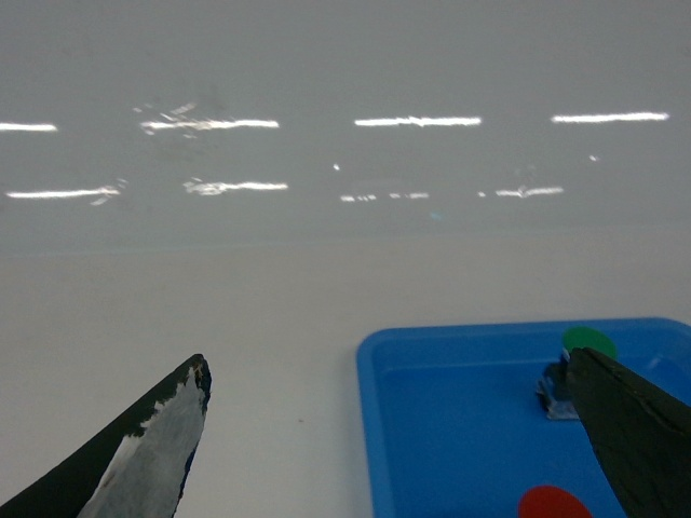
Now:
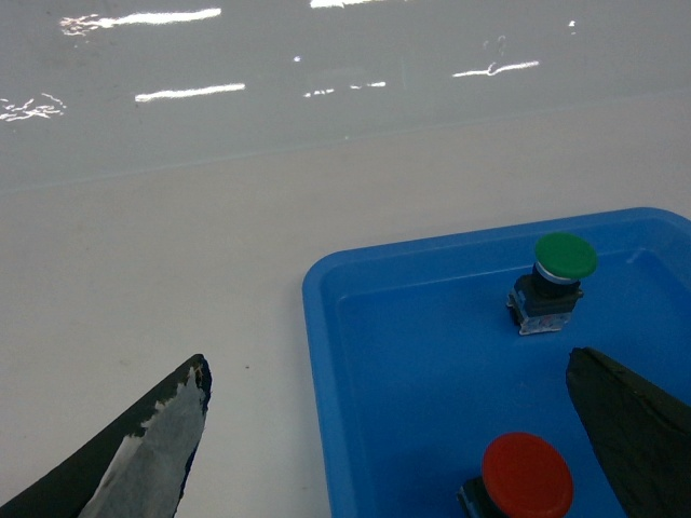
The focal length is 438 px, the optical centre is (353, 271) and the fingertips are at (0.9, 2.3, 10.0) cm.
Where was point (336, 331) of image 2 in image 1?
[382, 398]
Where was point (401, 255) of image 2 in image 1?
[442, 337]
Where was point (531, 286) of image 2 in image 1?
[559, 373]
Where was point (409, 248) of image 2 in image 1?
[450, 332]
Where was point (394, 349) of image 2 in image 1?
[434, 419]
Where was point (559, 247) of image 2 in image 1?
[583, 337]
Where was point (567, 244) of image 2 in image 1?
[590, 335]
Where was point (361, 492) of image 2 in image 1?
out of view
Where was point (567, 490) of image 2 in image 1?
out of view
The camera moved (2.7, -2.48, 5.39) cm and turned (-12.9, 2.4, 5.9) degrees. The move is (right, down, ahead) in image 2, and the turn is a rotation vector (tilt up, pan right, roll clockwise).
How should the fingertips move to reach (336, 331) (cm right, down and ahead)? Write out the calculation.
Match in image 1: (382, 398)
Lens distortion: small
Corrected for the turn = (382, 398) rotated by (12.9, -2.4, -5.9) degrees = (370, 293)
Disparity in y = 293 - 331 = -38 px
Pixels from centre = 293 - 271 = 22 px
Depth = (focal length * move down - pixels from centre * move ahead) / disparity = (438 * (-2.48) - 22 * 5.39) / (-38) = (-1086.24 - 118.58) / (-38) = -1204.82 / (-38) = 31.7 cm
Right of the camera = (x - centre x) * depth / focal length = (336 - 353) * 31.7 / 438 = -1.2 cm
Down from the camera = (y - centre y) * depth / focal length = (331 - 271) * 31.7 / 438 = 4.3 cm
From the fingertips = (right, down, depth) - fingertips = (-1.2, 4.3, 31.7) - (0.9, 2.3, 10.0) = (-2.1, 2.0, 21.7) cm
If I closed now, would that point be between the fingertips? no
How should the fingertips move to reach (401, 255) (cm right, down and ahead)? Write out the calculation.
Match in image 1: (442, 337)
Lens distortion: small
Corrected for the turn = (442, 337) rotated by (12.9, -2.4, -5.9) degrees = (424, 229)
Disparity in y = 229 - 255 = -26 px
Pixels from centre = 229 - 271 = -42 px
Depth = (focal length * move down - pixels from centre * move ahead) / disparity = (438 * (-2.48) - (-42) * 5.39) / (-26) = (-1086.24 - (-226.38)) / (-26) = -859.86 / (-26) = 33.1 cm
Right of the camera = (x - centre x) * depth / focal length = (401 - 353) * 33.1 / 438 = 3.6 cm
Down from the camera = (y - centre y) * depth / focal length = (255 - 271) * 33.1 / 438 = -1.2 cm
From the fingertips = (right, down, depth) - fingertips = (3.6, -1.2, 33.1) - (0.9, 2.3, 10.0) = (2.7, -3.5, 23.1) cm
If I closed now, would that point be between the fingertips? no
